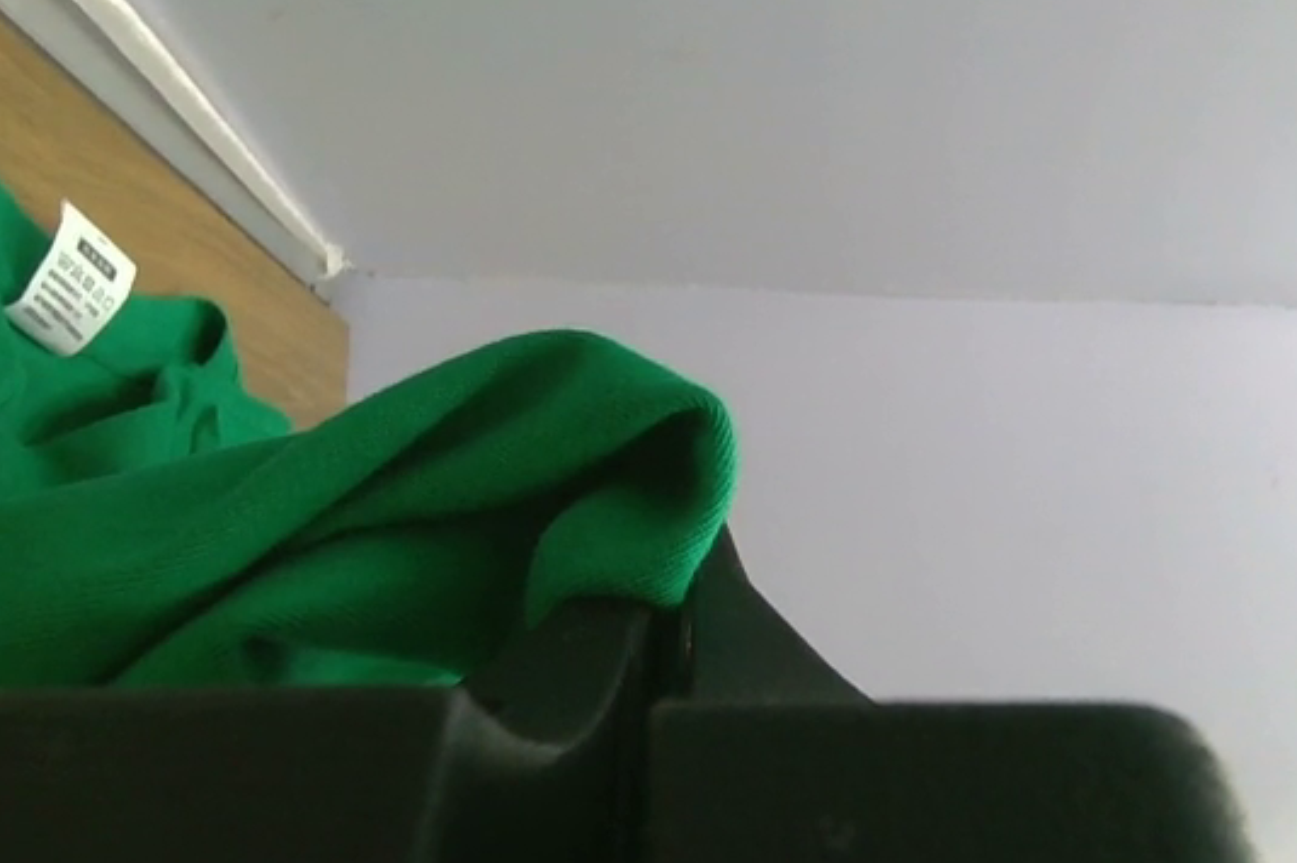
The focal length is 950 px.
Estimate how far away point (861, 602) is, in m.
0.624
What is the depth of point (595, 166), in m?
0.433
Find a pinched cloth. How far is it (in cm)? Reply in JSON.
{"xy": [573, 452], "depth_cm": 11.8}
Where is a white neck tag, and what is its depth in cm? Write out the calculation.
Location: (71, 279)
Endpoints: (42, 348), (104, 235)
Size in the image = sqrt((104 - 42)^2 + (348 - 235)^2) = 129 px
Actual size: about 3.2 cm
Depth = focal length * actual size / size in the image = 950 * 3.2 / 129 = 23.6 cm
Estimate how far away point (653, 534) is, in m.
0.108
